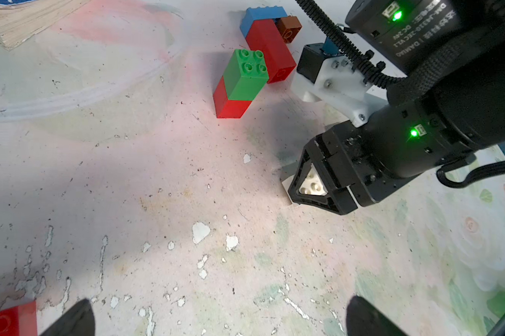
From fingertips to the green brick at (245, 75), what's the distance?
Answer: 20.4 cm
The blue brick at (275, 11): lateral and vertical shift needed to align the TCP?
Answer: right 8.0 cm / up 9.4 cm
distance camera the blue brick at (275, 11)
Answer: 37.3 cm
